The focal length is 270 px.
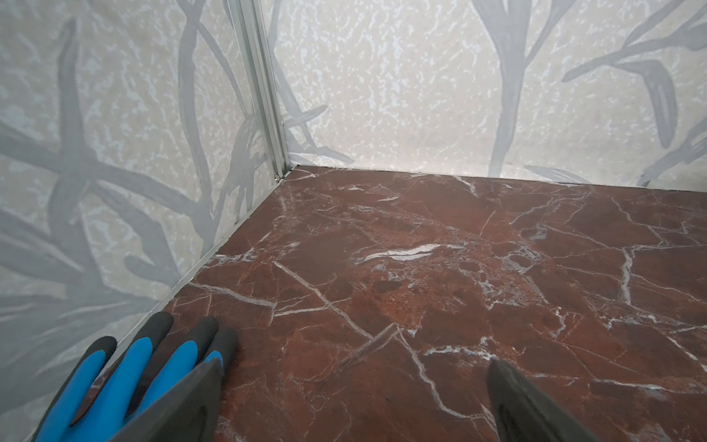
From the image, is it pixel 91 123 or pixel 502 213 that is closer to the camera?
pixel 91 123

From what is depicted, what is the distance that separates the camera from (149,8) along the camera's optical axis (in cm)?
29.0

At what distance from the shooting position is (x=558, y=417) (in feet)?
0.220

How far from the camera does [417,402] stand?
0.615ft

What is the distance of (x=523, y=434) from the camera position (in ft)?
0.251

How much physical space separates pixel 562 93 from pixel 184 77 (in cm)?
50.1

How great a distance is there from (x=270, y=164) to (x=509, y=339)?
0.455 metres

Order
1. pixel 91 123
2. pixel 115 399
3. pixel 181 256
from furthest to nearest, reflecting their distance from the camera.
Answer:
pixel 181 256, pixel 91 123, pixel 115 399

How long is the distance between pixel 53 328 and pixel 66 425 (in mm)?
127

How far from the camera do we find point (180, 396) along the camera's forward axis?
76 millimetres

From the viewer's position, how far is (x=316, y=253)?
31.0 cm

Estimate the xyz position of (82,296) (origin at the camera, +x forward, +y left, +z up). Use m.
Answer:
(0.257, 0.258, -0.067)

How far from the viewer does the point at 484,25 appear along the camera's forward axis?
0.359 metres

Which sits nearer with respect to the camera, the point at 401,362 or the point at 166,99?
the point at 401,362

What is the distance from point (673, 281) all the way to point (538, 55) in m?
0.285

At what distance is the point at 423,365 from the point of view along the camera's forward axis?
20.7cm

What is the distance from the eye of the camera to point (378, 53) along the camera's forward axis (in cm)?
40.6

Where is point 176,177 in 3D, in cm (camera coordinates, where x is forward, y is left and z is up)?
(34.1, 22.3, 5.1)

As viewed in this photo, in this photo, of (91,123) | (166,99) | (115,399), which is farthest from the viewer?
(166,99)

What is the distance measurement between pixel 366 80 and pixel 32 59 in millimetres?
360

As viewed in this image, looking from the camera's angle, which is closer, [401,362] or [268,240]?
[401,362]

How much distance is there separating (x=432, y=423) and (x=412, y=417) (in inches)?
0.52

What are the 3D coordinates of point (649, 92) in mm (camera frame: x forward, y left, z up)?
(354, -384, 155)
